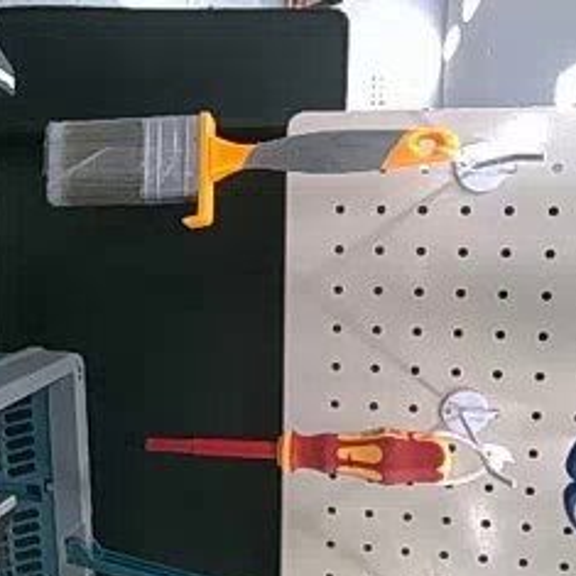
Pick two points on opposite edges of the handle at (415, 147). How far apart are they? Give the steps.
Actual span ≈ 3.7 cm
Opposite edges: (392, 151), (460, 140)
Span in the image = √((460 - 392)² + (151 - 140)²) = 69 px
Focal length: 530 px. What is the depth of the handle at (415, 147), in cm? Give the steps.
Distance from the camera = focal length · actual span / span in the image = 530 · 3.7 / 69 = 28.4 cm
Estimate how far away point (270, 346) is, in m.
0.43
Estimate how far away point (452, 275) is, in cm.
37.6
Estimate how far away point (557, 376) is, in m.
0.37
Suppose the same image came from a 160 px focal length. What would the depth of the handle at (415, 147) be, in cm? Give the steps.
Distance from the camera = focal length · actual span / span in the image = 160 · 3.7 / 69 = 8.6 cm
